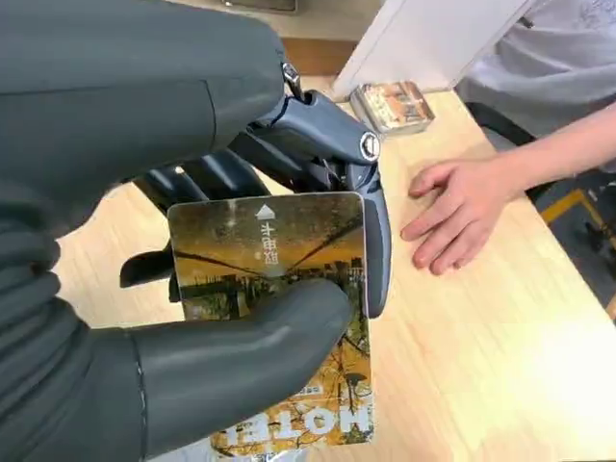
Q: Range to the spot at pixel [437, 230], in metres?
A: About 0.394m
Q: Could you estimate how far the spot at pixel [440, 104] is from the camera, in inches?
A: About 21.8in
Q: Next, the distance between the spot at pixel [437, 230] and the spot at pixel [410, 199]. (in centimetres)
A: About 5.0cm
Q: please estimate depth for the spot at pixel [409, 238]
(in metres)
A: About 0.392m
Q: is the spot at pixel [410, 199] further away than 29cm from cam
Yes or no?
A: Yes
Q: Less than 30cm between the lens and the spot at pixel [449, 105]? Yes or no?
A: No
